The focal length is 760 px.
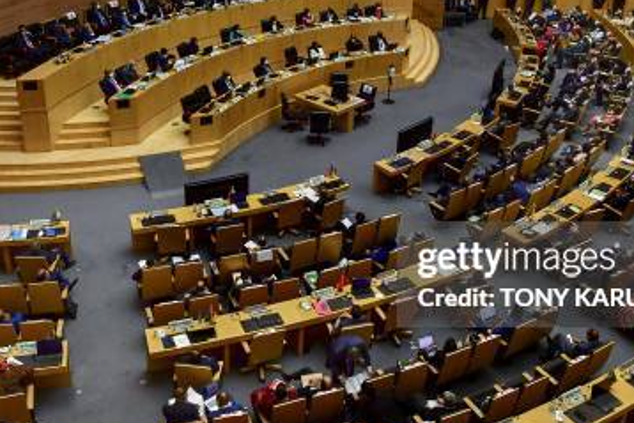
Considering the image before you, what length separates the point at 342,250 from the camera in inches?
457

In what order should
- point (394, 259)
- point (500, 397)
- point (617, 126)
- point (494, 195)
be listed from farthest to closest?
point (617, 126), point (494, 195), point (394, 259), point (500, 397)

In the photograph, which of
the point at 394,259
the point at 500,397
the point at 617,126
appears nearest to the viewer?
the point at 500,397

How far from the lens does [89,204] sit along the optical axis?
13.1 meters

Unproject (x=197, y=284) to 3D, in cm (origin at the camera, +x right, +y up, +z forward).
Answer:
(-165, -99, 1047)

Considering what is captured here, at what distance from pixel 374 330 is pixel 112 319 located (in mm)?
3549

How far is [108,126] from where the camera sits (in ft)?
47.3

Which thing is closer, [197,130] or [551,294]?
[551,294]

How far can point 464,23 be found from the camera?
81.2ft

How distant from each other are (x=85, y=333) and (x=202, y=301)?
5.77ft

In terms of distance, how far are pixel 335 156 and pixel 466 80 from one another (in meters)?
6.17

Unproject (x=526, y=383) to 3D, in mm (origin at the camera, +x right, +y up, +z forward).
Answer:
(2347, -1912, 8699)

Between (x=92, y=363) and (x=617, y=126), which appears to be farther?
(x=617, y=126)

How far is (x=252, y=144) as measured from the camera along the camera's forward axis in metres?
15.7

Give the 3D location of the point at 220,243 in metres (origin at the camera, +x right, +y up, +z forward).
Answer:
(-1.46, -0.47, 11.41)

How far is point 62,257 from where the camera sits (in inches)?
435

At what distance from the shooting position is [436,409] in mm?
8336

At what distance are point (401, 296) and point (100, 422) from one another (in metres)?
4.05

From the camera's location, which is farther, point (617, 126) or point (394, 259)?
point (617, 126)

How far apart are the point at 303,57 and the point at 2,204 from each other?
794cm

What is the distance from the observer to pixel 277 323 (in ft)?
31.2

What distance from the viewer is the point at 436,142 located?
14428 mm

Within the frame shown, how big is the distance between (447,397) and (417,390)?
30.4 inches
